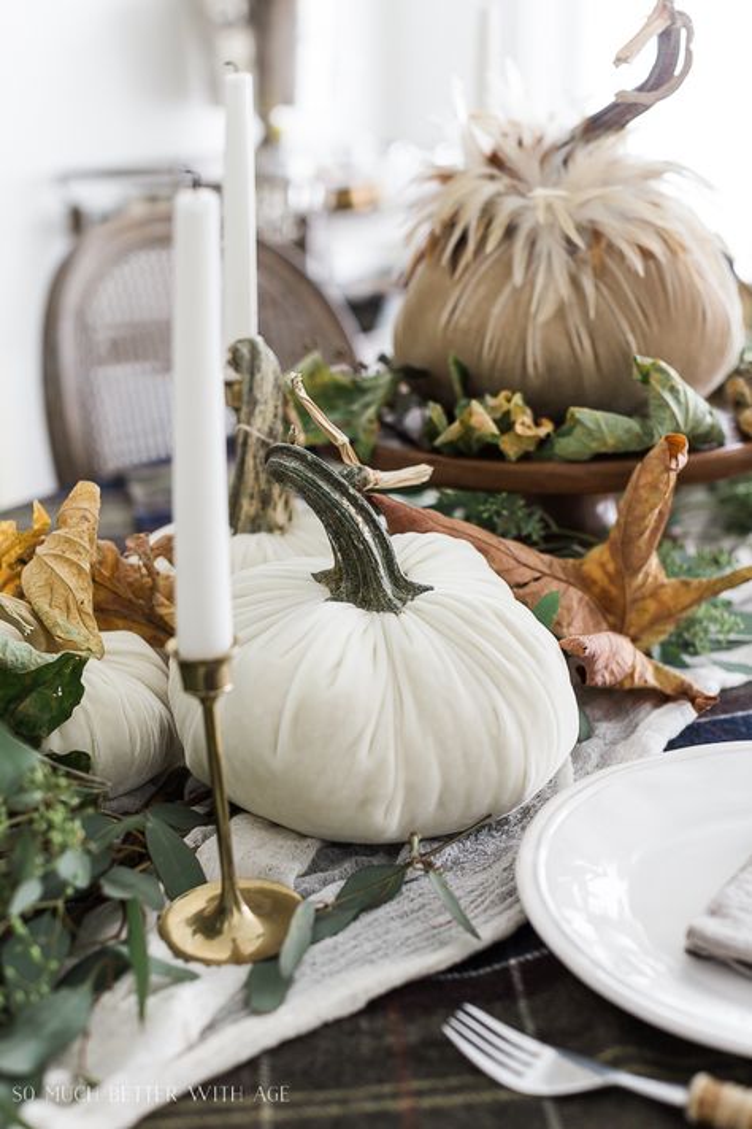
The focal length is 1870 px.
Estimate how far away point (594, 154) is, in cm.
110.9
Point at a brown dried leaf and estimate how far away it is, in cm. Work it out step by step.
Pixel: (508, 562)
Opposite edges: (372, 496), (606, 620)
Size in pixels = √((606 − 372)² + (620 − 496)²) = 265 px
True size ≈ 14.4 cm
Depth = focal length × true size / size in pixels = 1870 × 14.4 / 265 = 101.6 cm
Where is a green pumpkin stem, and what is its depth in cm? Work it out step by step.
Pixel: (257, 439)
Opposite edges: (254, 337), (259, 532)
Size in pixels = √((259 − 254)² + (532 − 337)²) = 195 px
True size ≈ 10.6 cm
Depth = focal length × true size / size in pixels = 1870 × 10.6 / 195 = 101.7 cm
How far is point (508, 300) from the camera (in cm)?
110.8
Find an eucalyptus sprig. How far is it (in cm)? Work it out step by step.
Pixel: (348, 912)
Opposite edges: (246, 985), (487, 820)
Size in pixels = √((487 − 246)² + (985 − 820)²) = 292 px
True size ≈ 12.6 cm
Depth = focal length × true size / size in pixels = 1870 × 12.6 / 292 = 80.7 cm
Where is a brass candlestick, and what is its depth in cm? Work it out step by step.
Pixel: (229, 897)
Opposite edges: (207, 662), (232, 961)
Size in pixels = √((232 − 207)² + (961 − 662)²) = 300 px
True size ≈ 12.7 cm
Depth = focal length × true size / size in pixels = 1870 × 12.7 / 300 = 79.2 cm
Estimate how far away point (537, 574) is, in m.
1.022
